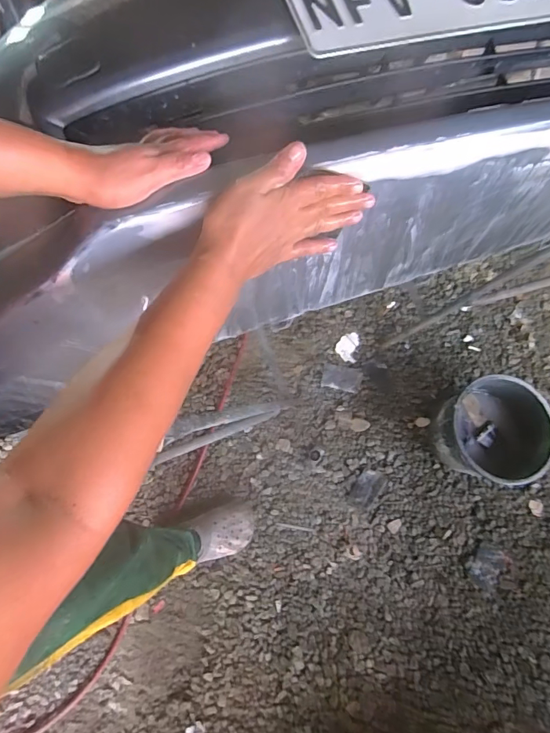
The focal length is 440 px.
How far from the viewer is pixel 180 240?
1.429ft

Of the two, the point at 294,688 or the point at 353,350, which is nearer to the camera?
the point at 294,688

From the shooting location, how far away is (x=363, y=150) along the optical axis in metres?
0.430

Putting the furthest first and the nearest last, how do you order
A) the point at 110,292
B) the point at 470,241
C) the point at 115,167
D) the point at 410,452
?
the point at 410,452
the point at 470,241
the point at 110,292
the point at 115,167

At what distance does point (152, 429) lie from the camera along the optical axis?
30.7 cm

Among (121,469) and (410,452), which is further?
(410,452)

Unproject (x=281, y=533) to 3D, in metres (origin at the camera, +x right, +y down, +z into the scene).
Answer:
(0.016, 0.455, 1.191)

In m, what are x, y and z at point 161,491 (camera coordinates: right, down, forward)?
(-0.312, 0.343, 1.192)

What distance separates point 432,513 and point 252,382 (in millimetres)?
629

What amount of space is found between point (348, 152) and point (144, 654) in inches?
48.08

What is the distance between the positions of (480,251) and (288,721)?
45.86 inches

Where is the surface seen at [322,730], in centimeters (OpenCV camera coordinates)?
(11.6, 89.3, 107.7)

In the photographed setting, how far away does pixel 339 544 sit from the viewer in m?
1.196

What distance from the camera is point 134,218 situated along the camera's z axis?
1.336 ft

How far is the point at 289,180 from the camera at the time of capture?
15.63 inches

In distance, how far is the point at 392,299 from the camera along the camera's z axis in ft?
4.556

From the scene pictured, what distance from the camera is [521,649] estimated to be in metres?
1.146

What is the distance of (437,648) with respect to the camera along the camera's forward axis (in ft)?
3.744

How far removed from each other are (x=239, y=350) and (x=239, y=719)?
94.8 centimetres

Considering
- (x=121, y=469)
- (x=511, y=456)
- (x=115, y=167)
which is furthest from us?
(x=511, y=456)

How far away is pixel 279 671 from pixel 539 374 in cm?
111.9

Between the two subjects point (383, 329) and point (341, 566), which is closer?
point (341, 566)

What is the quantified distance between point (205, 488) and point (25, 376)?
2.449ft
